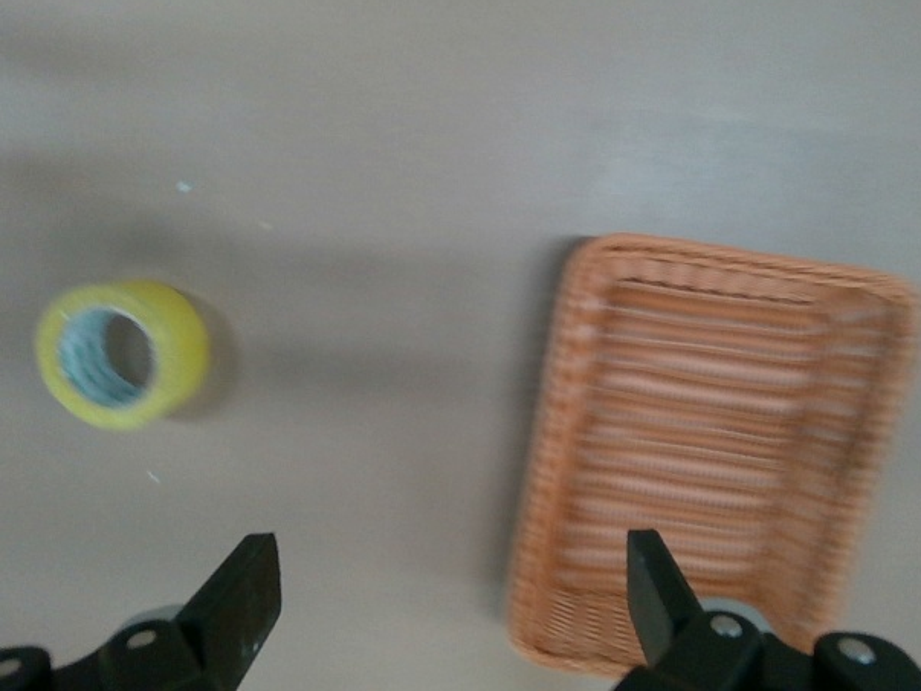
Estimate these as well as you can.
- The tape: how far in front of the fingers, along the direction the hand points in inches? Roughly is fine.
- Roughly 12 inches
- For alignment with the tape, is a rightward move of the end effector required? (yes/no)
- No
